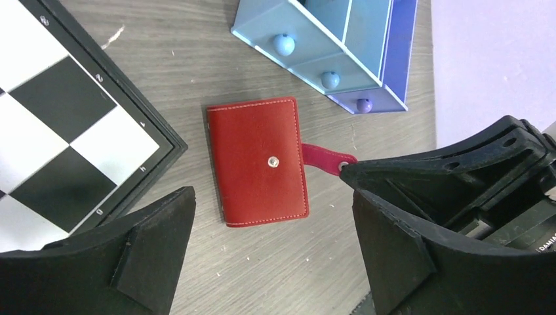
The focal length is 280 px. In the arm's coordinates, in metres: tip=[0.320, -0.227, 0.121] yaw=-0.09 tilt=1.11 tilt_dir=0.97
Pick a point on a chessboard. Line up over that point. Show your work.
Chessboard: at (89, 144)
Where the gripper would land: (180, 183)
Offset right in the picture ≈ -0.067 m
Offset up in the picture ≈ 0.027 m
Picture right, in the arm's axes = (cos(yaw), sin(yaw)) = (cos(-0.09), sin(-0.09)) = (0.996, -0.090)
Picture up, in the arm's axes = (-sin(yaw), cos(yaw)) = (0.090, 0.996)
Move = offset right × picture right + offset up × picture up = -0.067 × (0.996, -0.090) + 0.027 × (0.090, 0.996) = (-0.064, 0.033) m
New position = tip + move = (0.320, -0.227) + (-0.064, 0.033) = (0.256, -0.194) m
Distance to move = √((-0.064)² + 0.033²) = 0.072 m
Lined up already (within 0.02 m)? 0.072 ≥ 0.02, so no
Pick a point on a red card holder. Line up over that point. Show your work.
Red card holder: at (254, 127)
Where the gripper would land: (180, 183)
Offset right in the picture ≈ 0.047 m
Offset up in the picture ≈ 0.045 m
Picture right, in the arm's axes = (cos(yaw), sin(yaw)) = (cos(-0.09), sin(-0.09)) = (0.996, -0.090)
Picture up, in the arm's axes = (-sin(yaw), cos(yaw)) = (0.090, 0.996)
Move = offset right × picture right + offset up × picture up = 0.047 × (0.996, -0.090) + 0.045 × (0.090, 0.996) = (0.051, 0.041) m
New position = tip + move = (0.320, -0.227) + (0.051, 0.041) = (0.371, -0.186) m
Distance to move = √(0.051² + 0.041²) = 0.065 m
Lined up already (within 0.02 m)? 0.065 ≥ 0.02, so no
